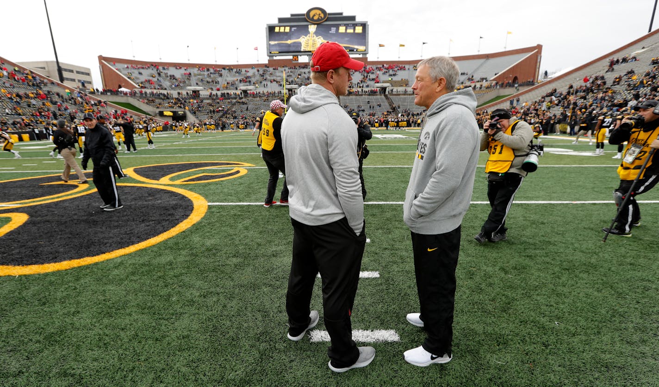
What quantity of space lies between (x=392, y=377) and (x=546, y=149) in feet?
52.1

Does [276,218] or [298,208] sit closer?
[298,208]

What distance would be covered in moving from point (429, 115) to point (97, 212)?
6.24 m

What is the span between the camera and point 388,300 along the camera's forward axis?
2.93m

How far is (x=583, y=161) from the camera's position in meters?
10.8

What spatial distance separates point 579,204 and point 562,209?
60 cm

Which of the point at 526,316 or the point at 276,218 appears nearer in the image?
the point at 526,316

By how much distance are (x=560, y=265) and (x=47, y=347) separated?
16.6 ft

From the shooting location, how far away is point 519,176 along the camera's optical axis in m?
3.87

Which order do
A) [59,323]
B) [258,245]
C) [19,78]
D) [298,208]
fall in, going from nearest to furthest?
[298,208] < [59,323] < [258,245] < [19,78]

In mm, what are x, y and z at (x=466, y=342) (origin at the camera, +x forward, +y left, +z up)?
(2381, -1085, -1179)

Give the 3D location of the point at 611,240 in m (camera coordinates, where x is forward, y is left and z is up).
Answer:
(4.20, -3.95, -0.65)

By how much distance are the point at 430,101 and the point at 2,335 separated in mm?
3849

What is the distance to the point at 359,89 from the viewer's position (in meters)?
59.3

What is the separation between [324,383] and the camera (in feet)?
6.63

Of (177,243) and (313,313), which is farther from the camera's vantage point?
(177,243)

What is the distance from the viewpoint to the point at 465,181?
2.00 m

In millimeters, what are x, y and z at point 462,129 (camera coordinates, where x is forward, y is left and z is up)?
(1797, -797, 385)

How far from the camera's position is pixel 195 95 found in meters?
59.1

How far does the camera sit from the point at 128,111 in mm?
43406

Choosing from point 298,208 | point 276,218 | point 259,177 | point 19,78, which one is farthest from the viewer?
point 19,78

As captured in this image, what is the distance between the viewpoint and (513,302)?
113 inches

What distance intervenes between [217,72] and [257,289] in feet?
247
